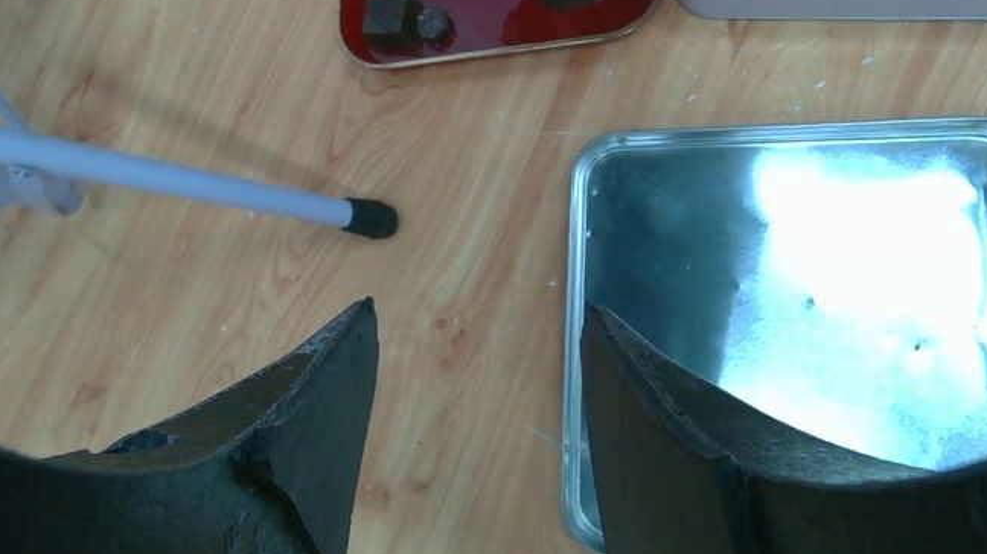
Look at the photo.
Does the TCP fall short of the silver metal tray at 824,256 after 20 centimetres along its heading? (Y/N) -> N
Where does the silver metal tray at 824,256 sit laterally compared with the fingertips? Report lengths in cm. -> Approximately 14.5 centimetres right.
